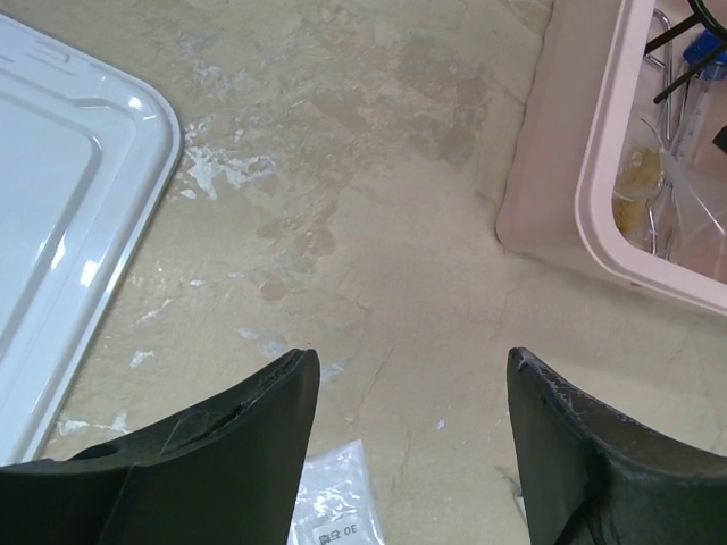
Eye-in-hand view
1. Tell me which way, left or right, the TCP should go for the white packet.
left
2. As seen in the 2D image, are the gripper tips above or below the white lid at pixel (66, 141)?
below
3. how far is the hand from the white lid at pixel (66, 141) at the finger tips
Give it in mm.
237
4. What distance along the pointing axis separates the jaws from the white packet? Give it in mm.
15
